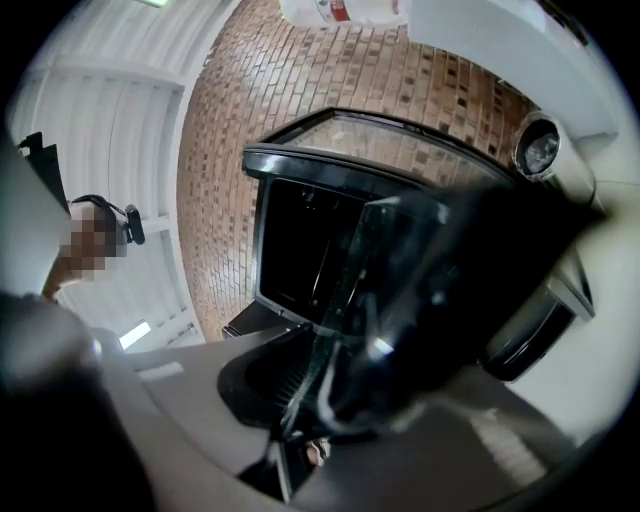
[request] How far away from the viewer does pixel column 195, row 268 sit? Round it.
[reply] 48in
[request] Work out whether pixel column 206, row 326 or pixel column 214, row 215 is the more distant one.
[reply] pixel column 206, row 326
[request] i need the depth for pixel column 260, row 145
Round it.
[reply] 8in
